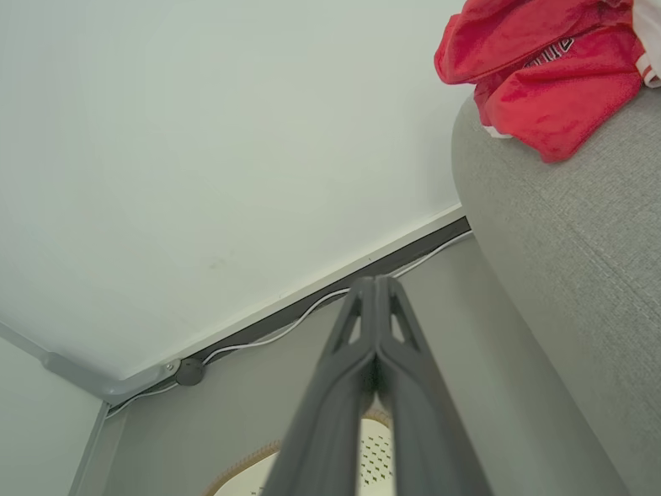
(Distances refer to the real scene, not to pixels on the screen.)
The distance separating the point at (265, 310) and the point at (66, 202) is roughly 35.3 cm.
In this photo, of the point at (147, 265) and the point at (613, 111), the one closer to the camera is the point at (613, 111).
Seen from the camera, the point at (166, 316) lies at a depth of 77.5 cm.
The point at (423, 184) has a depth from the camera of 65.2 cm.
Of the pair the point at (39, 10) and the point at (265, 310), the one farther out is the point at (265, 310).
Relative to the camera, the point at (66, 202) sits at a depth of 63.2 cm.
